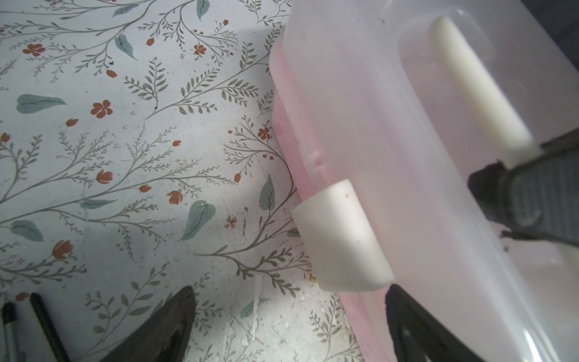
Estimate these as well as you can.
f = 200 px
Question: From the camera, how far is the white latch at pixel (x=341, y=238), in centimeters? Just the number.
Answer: 9.5

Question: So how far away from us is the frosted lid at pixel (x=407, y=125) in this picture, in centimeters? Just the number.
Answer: 7.6

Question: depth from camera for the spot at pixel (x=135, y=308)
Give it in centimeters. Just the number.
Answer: 14.2

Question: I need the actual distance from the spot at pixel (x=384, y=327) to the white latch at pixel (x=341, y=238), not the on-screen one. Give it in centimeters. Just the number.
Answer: 7.8

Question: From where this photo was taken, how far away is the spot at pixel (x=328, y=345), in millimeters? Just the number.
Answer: 157

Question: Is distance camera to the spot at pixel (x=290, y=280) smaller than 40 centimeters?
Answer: Yes

